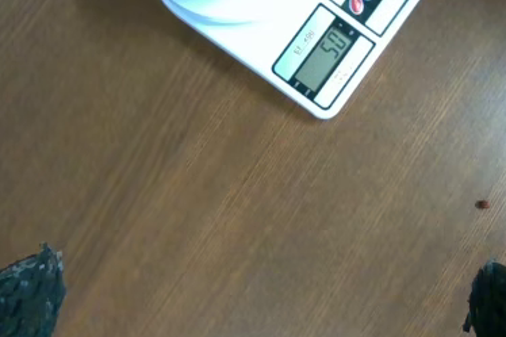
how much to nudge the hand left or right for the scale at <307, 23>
2.6 cm right
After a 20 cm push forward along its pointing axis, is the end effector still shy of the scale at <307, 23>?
Yes
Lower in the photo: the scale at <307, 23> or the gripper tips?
The gripper tips
